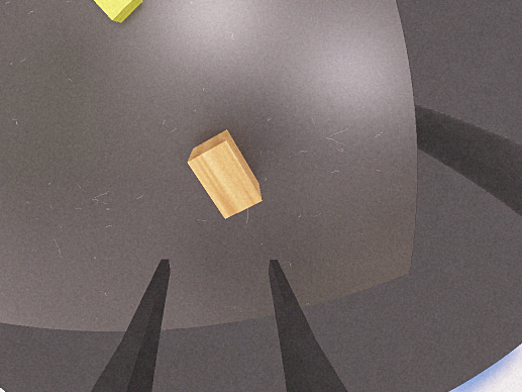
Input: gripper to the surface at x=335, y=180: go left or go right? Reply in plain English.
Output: My answer: right.
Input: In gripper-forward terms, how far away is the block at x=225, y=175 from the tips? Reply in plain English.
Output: Approximately 7.2 centimeters.
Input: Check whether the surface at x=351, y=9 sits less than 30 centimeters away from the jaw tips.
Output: Yes
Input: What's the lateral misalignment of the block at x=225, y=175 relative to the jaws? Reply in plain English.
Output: Should be 0.4 centimeters to the right.
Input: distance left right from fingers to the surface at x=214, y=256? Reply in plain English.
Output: Approximately 0.5 centimeters to the left.
